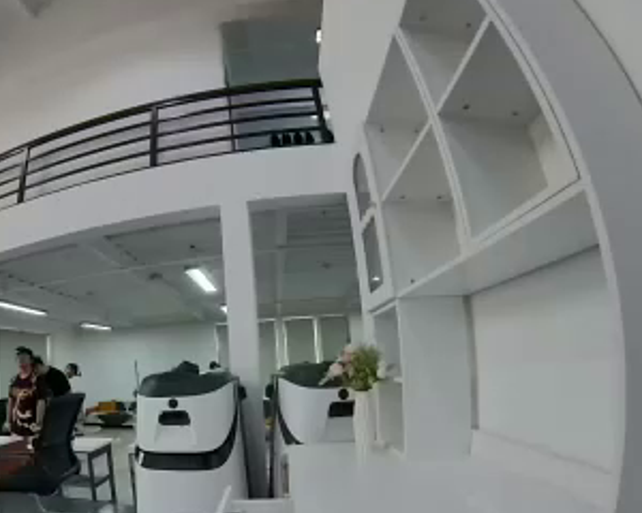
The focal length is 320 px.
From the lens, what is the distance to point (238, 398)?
174.7 centimetres

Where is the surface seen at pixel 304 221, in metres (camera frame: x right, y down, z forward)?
(-0.160, -0.366, 3.502)

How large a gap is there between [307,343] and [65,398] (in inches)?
142.86

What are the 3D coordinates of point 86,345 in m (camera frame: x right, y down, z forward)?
(-3.729, 1.240, 4.170)

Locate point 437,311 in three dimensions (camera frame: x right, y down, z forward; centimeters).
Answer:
(37.1, 15.7, 104.5)

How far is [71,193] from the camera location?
2.50 metres

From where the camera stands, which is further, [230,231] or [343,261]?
[343,261]

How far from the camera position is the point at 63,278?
3.53 m

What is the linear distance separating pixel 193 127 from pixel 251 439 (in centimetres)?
285.1

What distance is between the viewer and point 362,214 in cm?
134.3

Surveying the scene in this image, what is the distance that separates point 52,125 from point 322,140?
9.775 ft

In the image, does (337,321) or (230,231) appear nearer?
(230,231)

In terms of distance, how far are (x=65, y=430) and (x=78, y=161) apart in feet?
8.85

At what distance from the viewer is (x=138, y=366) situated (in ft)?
13.99

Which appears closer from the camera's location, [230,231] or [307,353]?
[230,231]

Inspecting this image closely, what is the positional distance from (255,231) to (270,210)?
1.609 feet

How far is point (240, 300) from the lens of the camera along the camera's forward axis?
2.33 metres

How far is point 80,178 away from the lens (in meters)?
2.77

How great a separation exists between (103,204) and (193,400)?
2.08m

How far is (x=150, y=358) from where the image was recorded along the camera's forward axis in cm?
434.4

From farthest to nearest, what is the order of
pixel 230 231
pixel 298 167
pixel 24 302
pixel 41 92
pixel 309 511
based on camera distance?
pixel 24 302 → pixel 41 92 → pixel 298 167 → pixel 230 231 → pixel 309 511

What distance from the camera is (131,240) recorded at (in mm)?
3259

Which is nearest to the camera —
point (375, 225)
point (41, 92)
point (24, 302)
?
point (375, 225)
